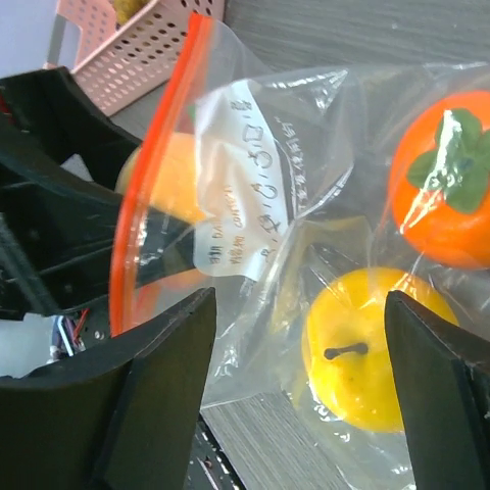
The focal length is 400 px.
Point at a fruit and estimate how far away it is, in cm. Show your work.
Pixel: (477, 183)
Endpoints: (476, 91), (476, 268)
Apparent size = 268 - 91 = 177 px
Real size ~ 8.2 cm
Depth = focal length * real size / apparent size = 400 * 8.2 / 177 = 18.5 cm
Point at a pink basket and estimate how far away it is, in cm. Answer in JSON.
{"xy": [120, 65], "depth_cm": 46.1}
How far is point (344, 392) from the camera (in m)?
0.186
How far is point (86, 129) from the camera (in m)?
0.237
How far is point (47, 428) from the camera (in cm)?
5.4
